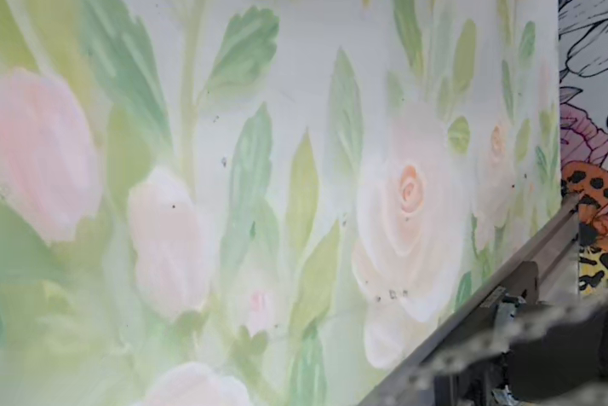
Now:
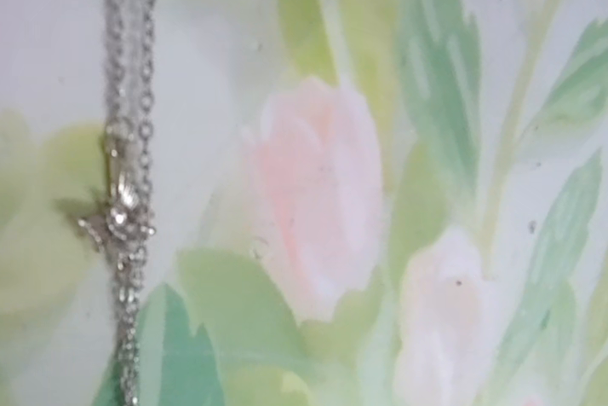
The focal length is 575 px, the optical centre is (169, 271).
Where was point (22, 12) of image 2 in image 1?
out of view
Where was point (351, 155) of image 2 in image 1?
[63, 121]
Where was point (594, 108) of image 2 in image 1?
[253, 75]
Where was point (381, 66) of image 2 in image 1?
[72, 57]
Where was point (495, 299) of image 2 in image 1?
[207, 217]
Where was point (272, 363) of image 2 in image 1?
[33, 276]
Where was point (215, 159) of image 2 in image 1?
out of view
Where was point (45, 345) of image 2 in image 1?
out of view
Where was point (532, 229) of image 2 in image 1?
[225, 163]
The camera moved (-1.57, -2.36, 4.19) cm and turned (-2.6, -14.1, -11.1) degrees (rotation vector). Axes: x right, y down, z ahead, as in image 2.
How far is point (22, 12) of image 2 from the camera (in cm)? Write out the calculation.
In image 1: out of view, so can't triangulate
Depth by eye ≈ 7.1 cm
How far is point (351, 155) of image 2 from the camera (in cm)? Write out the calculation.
In image 1: (63, 121)
Lens distortion: small, but non-square pixels can throw off triangulation
Depth by eye ≈ 10.3 cm
